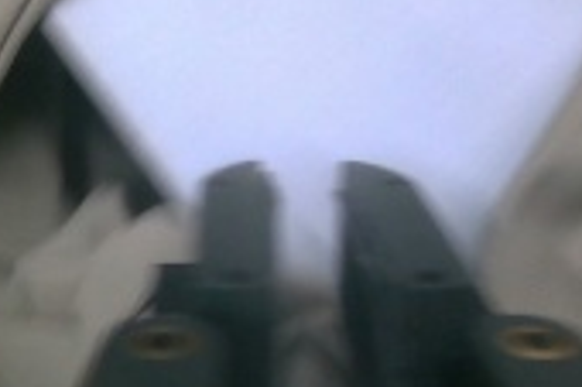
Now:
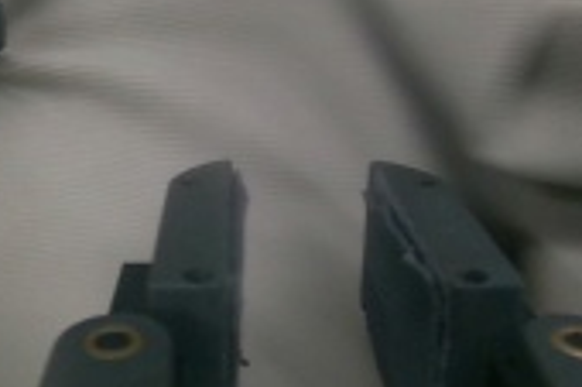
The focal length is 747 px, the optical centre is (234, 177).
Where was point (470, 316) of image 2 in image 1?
on the gripper
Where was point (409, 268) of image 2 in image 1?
on the gripper
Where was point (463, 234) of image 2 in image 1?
on the gripper
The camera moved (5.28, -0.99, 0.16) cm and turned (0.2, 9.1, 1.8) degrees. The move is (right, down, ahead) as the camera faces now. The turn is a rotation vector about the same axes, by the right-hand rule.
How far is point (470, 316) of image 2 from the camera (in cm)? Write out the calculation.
In image 1: it moves with the camera, so can't triangulate
Depth ≈ 7.1 cm
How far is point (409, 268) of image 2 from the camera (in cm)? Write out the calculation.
In image 1: it moves with the camera, so can't triangulate
Depth ≈ 8.2 cm
